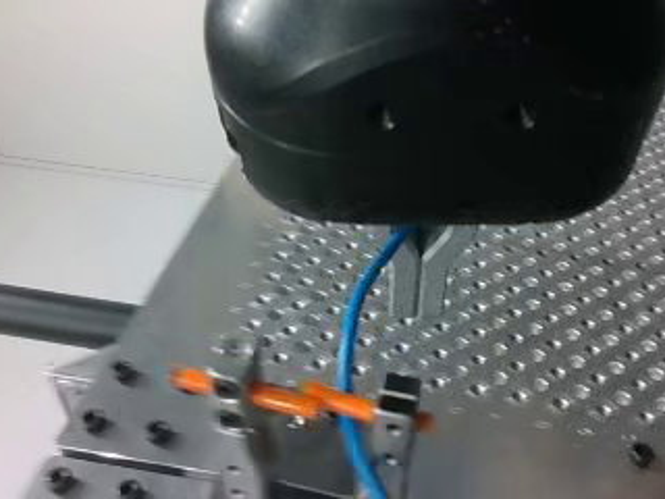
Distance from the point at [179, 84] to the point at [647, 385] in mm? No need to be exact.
1390
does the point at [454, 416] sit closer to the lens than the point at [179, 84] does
yes
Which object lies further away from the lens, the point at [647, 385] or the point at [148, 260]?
point at [148, 260]
